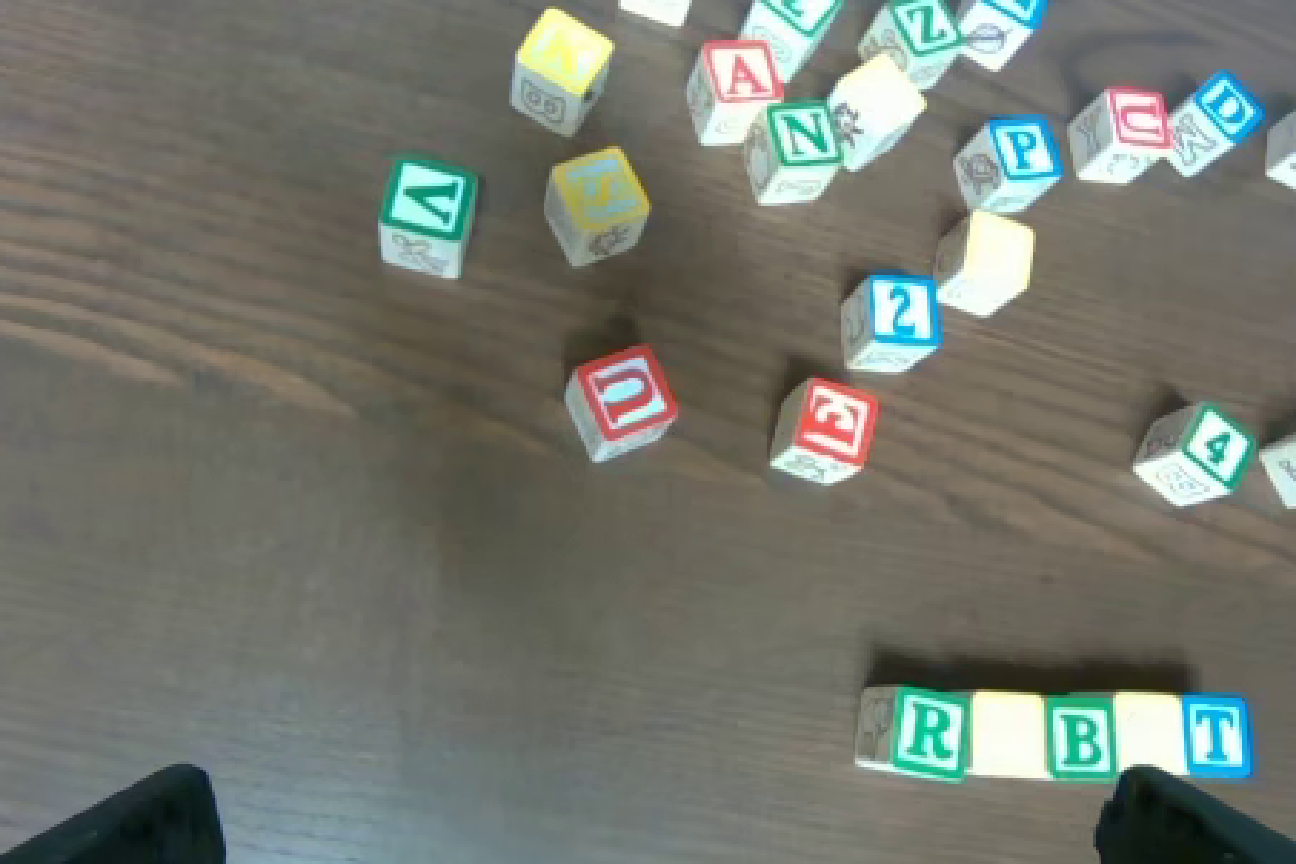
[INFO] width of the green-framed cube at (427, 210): 3.1 cm
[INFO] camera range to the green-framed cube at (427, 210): 33.6 cm
